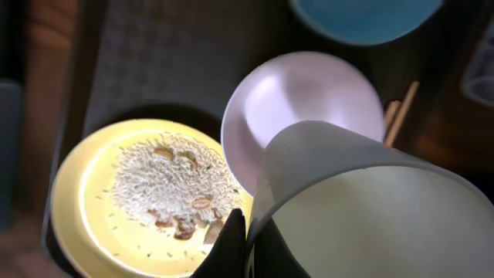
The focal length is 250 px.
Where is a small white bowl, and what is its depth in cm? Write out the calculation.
Pixel: (306, 86)
Edge pixels: (222, 145), (368, 82)
Size in pixels = sqrt((368 - 222)**2 + (145 - 82)**2) = 159 px
Physical size ~ 11.5 cm
Depth = focal length * physical size / size in pixels = 250 * 11.5 / 159 = 18.1 cm
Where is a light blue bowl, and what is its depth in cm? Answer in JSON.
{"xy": [364, 22], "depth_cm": 19.5}
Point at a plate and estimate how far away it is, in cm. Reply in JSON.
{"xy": [113, 248], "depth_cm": 25.2}
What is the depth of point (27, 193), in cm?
24.1
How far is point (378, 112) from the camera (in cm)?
18.3
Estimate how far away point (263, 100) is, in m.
0.197
